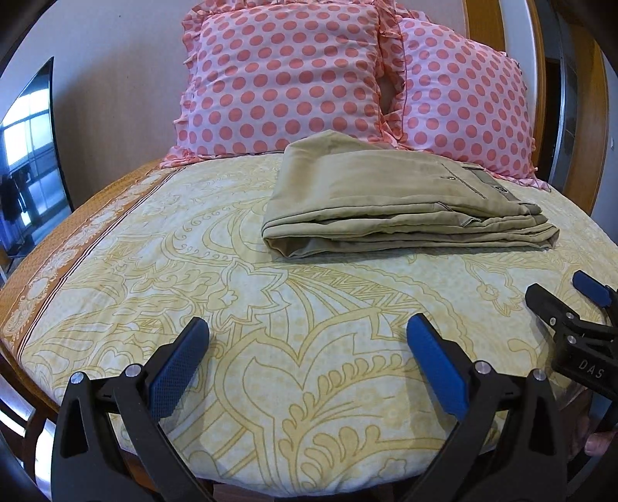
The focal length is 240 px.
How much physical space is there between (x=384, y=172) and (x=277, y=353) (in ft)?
0.699

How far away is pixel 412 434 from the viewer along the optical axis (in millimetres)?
69

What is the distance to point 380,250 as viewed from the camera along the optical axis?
0.170m

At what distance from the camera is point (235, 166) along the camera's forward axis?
1.193ft

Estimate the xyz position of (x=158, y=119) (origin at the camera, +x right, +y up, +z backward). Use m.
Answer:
(-0.423, 0.374, -0.499)

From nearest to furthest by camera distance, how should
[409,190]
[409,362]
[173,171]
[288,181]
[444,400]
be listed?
[444,400] < [409,362] < [409,190] < [288,181] < [173,171]

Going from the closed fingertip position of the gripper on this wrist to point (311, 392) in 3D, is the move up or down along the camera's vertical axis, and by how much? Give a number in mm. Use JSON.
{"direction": "down", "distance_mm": 25}

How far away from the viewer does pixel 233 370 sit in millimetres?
98

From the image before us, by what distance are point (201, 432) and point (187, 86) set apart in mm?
691

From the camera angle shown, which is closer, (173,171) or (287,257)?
(287,257)

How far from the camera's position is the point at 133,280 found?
0.473ft

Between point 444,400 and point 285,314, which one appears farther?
point 285,314

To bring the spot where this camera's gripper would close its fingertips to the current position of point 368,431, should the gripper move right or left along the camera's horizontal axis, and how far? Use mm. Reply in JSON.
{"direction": "right", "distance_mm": 24}

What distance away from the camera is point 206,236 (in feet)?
0.625

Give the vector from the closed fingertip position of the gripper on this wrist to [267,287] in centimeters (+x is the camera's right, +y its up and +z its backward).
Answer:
(-2.5, 1.3, -1.3)

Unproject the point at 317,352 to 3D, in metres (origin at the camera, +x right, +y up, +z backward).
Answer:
(0.004, -0.048, -0.107)

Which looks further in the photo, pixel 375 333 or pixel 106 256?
pixel 106 256

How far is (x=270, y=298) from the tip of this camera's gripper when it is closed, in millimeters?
24

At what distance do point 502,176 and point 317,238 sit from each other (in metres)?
0.523

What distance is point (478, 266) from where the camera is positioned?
153 mm

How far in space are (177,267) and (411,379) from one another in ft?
0.543

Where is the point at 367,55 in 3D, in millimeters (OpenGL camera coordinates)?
(123, 410, -361)

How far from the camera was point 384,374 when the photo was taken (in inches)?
3.73

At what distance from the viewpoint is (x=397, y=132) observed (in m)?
0.458

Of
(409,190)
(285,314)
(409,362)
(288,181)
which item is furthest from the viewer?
(288,181)

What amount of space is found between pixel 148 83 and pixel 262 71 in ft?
1.268

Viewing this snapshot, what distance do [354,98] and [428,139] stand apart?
0.562 ft
